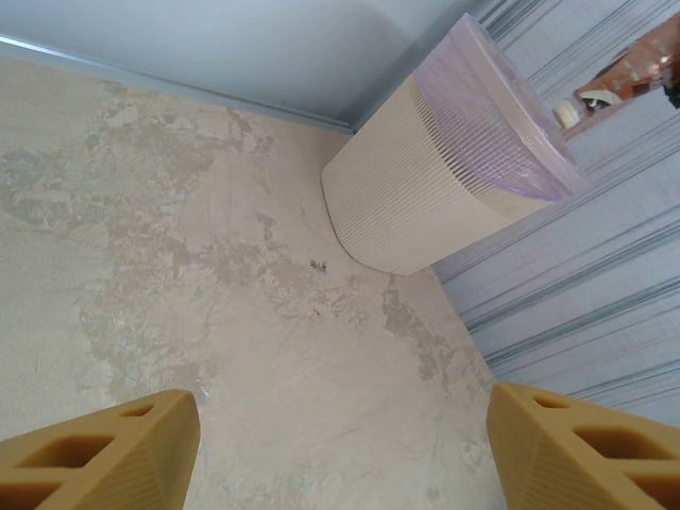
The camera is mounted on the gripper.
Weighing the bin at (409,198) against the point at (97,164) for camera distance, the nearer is the point at (97,164).
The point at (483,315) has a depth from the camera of 82.3 centimetres.
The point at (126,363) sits 32.4 centimetres from the camera.
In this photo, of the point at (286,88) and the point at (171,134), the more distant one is the point at (286,88).
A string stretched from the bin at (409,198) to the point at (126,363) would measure 37.3 centimetres.
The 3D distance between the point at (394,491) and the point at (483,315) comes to 46.1 centimetres.
